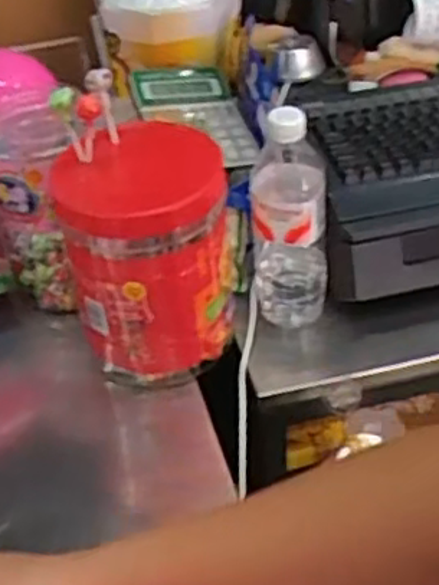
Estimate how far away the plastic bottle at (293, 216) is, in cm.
80.8
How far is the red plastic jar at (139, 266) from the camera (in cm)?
78.8
